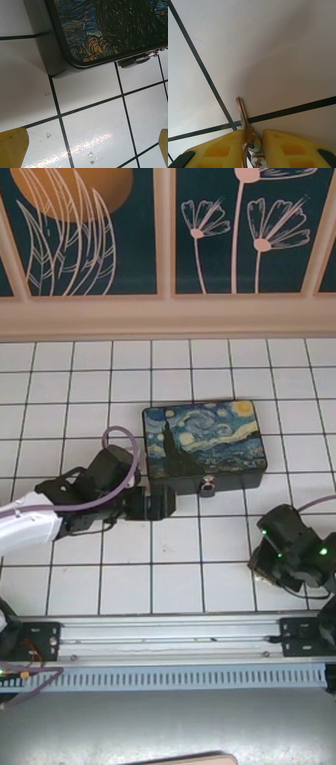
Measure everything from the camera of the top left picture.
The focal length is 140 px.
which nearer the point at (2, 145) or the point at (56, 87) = the point at (2, 145)
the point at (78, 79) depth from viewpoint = 185 mm
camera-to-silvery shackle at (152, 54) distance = 163 mm
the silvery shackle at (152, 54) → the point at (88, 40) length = 103 mm
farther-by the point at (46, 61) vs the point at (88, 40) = 59 mm
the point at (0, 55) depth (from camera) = 152 mm
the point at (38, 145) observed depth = 160 mm
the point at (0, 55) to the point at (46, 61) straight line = 48 mm
